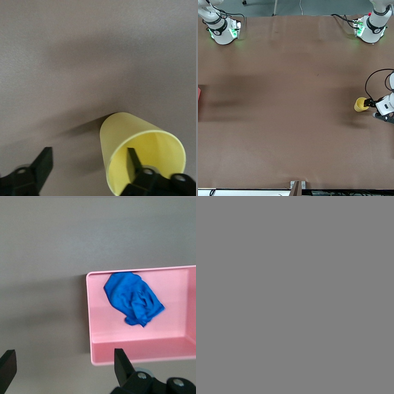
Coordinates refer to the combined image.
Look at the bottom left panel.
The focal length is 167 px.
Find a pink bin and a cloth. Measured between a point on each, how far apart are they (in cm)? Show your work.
Pink bin: pixel (144, 349), depth ~ 47.3 cm
Cloth: pixel (132, 298), depth ~ 46.2 cm
Offset in the image plane ~ 15.2 cm
Depth offset = 47.3 - 46.2 = 1.1 cm
Total distance = sqrt(offset in the image plane**2 + depth offset**2) = sqrt(15.2**2 + 1.1**2) = 15.2 cm
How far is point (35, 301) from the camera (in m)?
0.497
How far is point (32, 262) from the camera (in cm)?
47.7
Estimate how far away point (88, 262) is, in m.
0.479
